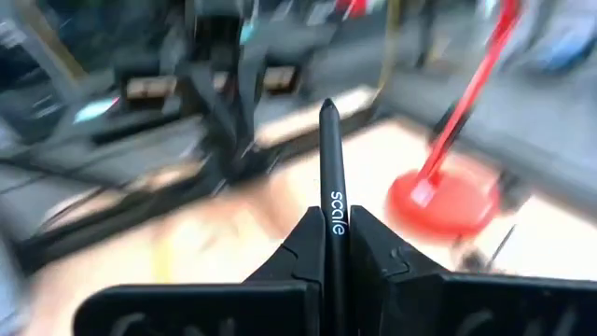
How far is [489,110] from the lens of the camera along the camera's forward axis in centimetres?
236.3

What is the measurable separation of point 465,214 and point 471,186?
6.2 cm

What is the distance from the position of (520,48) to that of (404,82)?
114.4 cm

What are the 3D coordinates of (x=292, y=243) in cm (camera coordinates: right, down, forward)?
(-0.3, 1.9, 7.6)

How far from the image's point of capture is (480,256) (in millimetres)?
374

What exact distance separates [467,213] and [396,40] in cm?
397.2

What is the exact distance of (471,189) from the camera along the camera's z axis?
451 mm

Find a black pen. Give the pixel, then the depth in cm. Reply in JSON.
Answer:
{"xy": [328, 160], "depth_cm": 11.2}

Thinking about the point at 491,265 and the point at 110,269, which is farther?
the point at 110,269

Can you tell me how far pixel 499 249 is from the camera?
1.285ft

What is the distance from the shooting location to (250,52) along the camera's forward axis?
1.075 feet

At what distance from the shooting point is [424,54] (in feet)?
10.882

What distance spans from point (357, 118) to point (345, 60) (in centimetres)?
332.6

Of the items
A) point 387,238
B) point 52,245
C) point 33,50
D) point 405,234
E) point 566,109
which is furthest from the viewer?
point 33,50

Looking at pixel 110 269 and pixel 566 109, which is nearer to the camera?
pixel 110 269

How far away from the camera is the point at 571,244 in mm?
386

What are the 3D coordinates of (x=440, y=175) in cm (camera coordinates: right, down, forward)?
(21.8, 1.1, 48.1)

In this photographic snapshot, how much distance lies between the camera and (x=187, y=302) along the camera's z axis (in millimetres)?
34
